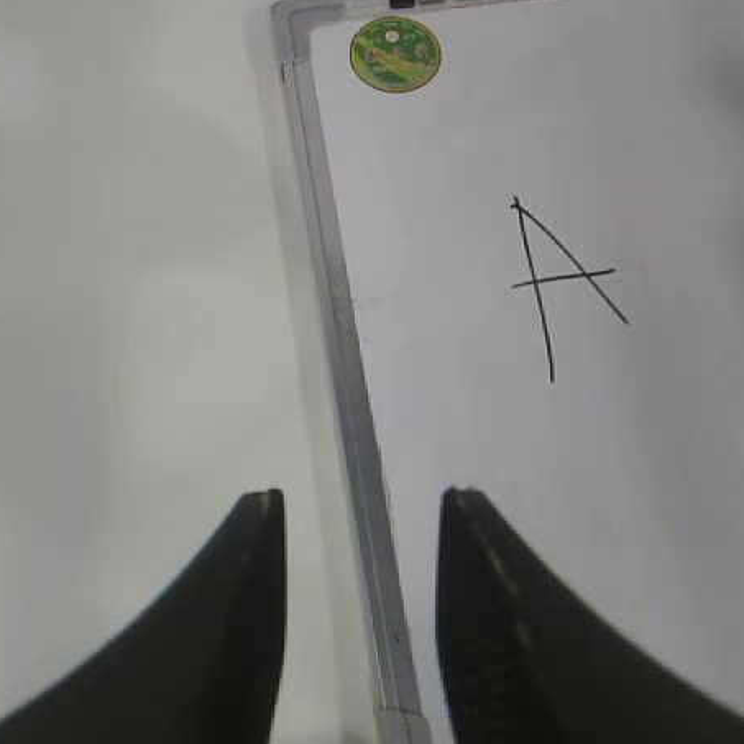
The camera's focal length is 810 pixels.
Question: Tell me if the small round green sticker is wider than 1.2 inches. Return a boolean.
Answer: True

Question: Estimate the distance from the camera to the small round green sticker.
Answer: 19.4 inches

